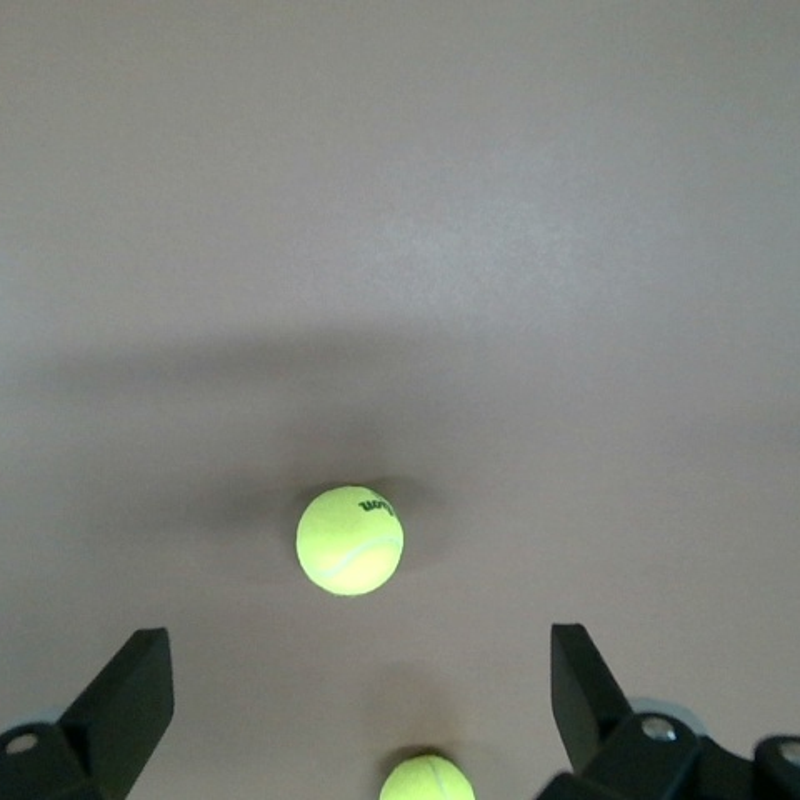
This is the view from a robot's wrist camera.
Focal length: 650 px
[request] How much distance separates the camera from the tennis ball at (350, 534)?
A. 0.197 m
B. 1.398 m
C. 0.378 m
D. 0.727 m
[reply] C
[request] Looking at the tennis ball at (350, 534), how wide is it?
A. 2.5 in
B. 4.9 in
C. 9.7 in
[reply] A
